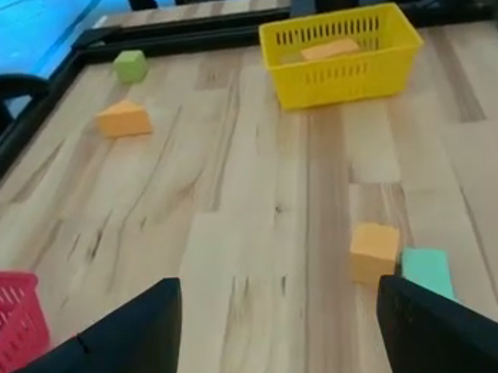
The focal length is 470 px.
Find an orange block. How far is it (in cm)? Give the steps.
Pixel: (122, 119)
Endpoints: (98, 121), (148, 115)
Size in the image = sqrt((148 - 98)^2 + (121 - 115)^2) = 50 px
True size ≈ 5.6 cm
Distance from the camera = focal length * true size / size in the image = 470 * 5.6 / 50 = 52.6 cm
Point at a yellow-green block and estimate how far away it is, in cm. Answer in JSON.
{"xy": [132, 67], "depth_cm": 59.3}
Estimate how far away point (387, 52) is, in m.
0.442
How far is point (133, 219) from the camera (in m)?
0.409
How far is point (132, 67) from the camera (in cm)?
59.3
